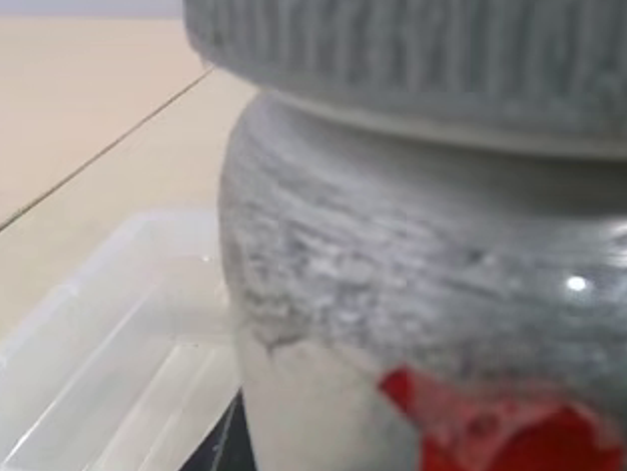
The jar at (567,437) has a depth from the camera of 2.0 inches.
The distance between the lens and the point at (227,431) is 2.9 inches.
Relative to the camera, the point at (155,367) sits at a depth of 10.8 inches.
Of the point at (191,21) and the point at (121,455), the one with the larger depth is the point at (121,455).
The 3D distance between the point at (89,163) and the jar at (567,437) comes to 17.2 inches.
The distance from the point at (191,21) to the point at (227,431) is 1.4 inches.
The real-world distance between the point at (155,367) and the point at (121,455) is approximately 1.7 inches.
